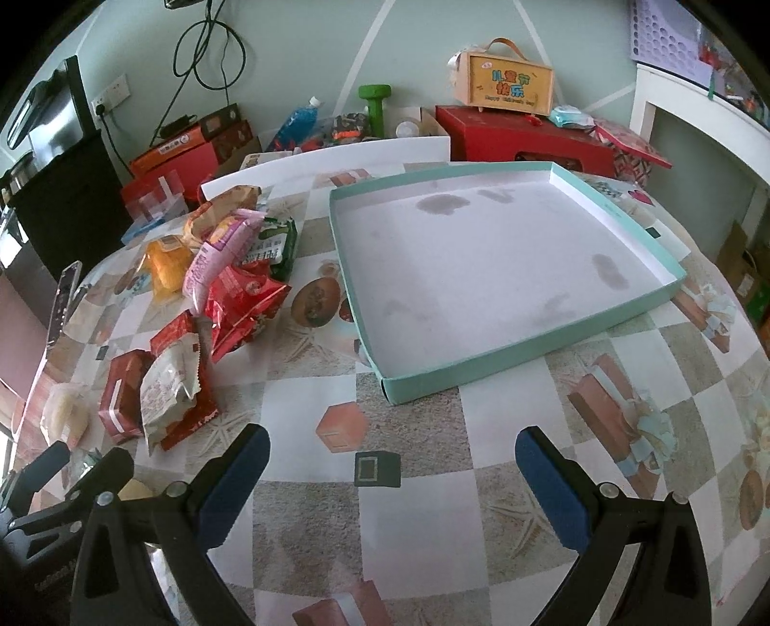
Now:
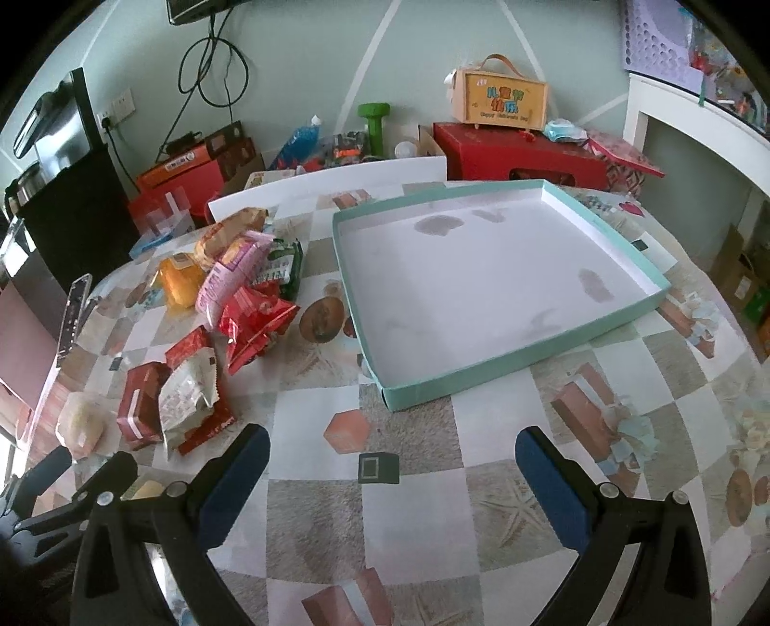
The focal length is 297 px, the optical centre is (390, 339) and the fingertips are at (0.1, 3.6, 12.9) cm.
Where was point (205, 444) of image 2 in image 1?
[188, 439]
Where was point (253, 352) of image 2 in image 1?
[238, 337]
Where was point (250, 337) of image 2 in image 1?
[236, 320]
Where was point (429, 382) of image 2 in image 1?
[434, 372]
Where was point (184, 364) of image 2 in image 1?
[166, 351]
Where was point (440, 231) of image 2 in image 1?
[444, 210]
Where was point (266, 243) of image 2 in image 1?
[257, 220]
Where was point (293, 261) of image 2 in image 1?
[286, 240]
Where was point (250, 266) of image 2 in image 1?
[240, 245]
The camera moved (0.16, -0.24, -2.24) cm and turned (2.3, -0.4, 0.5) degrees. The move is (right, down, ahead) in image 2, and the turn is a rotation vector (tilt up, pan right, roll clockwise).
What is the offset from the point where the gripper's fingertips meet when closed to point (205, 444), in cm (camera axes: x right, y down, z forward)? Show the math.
Match in image 1: (188, 439)
Lens distortion: too large to triangulate
Depth by eye ~ 18.4 cm
Right of the camera ~ -14.1 cm
Down from the camera ~ 8.0 cm
From the fingertips = (right, down, depth) - fingertips = (-14.1, 8.0, 18.4) - (0.1, 3.6, 12.9) = (-14.2, 4.4, 5.5) cm
Between the fingers? no
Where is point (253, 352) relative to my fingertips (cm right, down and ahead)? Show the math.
Match in image 1: (238, 337)
Lens distortion: too large to triangulate
Depth by eye ~ 19.6 cm
Right of the camera ~ -9.8 cm
Down from the camera ~ 0.9 cm
From the fingertips = (right, down, depth) - fingertips = (-9.8, 0.9, 19.6) - (0.1, 3.6, 12.9) = (-9.9, -2.7, 6.7) cm
Between the fingers? no
